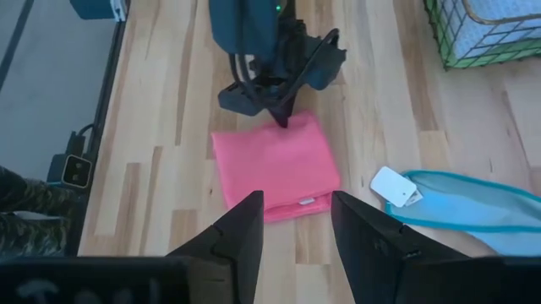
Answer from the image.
The estimated width of the white tag at (391,185) is 0.037 m.
The longest side of the white tag at (391,185) is approximately 0.056 m.
The picture puts the white tag at (391,185) at a depth of 0.354 m.
The range from the camera to the hot pink towel at (275,160) is 0.398 m.
Looking through the camera, the basket at (487,34) is about 0.320 m away.
Taking depth into account, the hot pink towel at (275,160) and the basket at (487,34) are 0.300 m apart.
